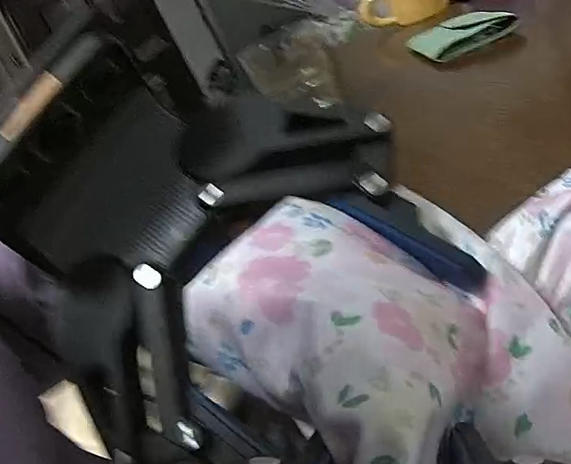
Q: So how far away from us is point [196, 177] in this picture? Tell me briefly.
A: The camera's distance to point [196, 177] comes out to 23.6 centimetres.
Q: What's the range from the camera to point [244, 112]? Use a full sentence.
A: In this image, the depth of point [244, 112] is roughly 25.0 centimetres.
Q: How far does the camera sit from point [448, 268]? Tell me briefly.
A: The distance between the lens and point [448, 268] is 18.8 centimetres.
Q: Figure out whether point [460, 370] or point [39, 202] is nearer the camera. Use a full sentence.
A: For point [39, 202] versus point [460, 370], closer to the camera is point [460, 370].
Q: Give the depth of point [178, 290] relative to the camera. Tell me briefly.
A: The camera depth at point [178, 290] is 21.4 centimetres.
